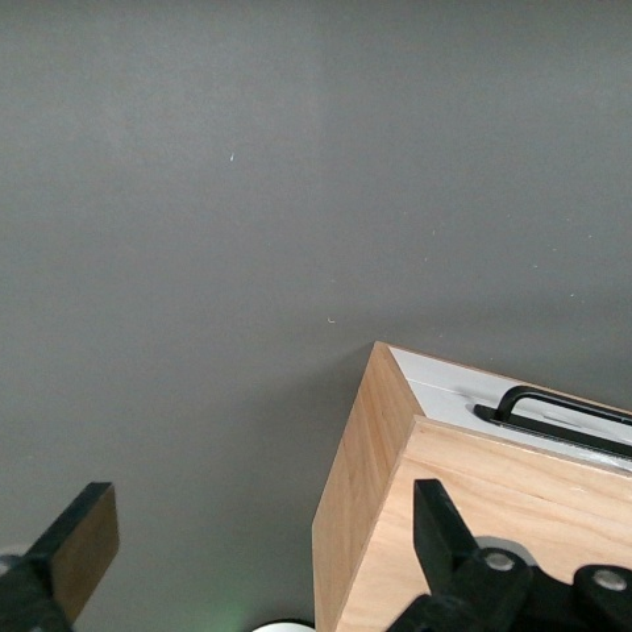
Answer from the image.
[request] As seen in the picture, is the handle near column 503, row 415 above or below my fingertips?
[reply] above
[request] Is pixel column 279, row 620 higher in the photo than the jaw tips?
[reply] no
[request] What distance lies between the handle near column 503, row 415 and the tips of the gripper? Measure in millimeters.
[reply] 309 mm
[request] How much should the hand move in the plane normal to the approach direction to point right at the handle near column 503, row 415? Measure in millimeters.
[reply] 177 mm to the right / 37 mm down
